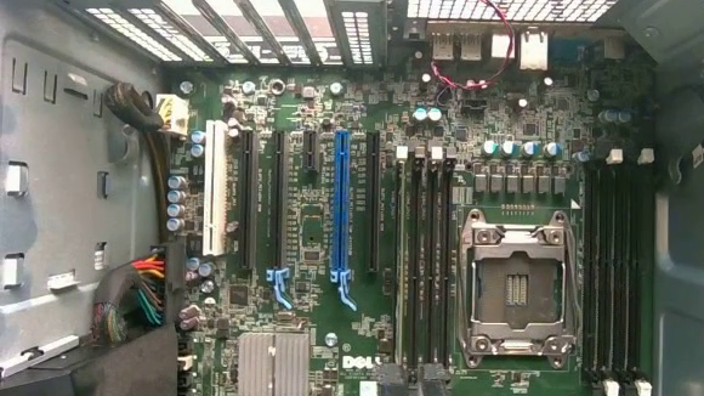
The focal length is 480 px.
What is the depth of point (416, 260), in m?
0.316
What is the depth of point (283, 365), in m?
0.308
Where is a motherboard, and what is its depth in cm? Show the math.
Location: (392, 219)
Opposite edges: (188, 248), (651, 248)
Size in pixels = 651 - 188 = 463 px
Physical size ≈ 30.6 cm
Depth = focal length * physical size / size in pixels = 480 * 30.6 / 463 = 31.7 cm
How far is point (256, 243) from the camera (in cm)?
31.8
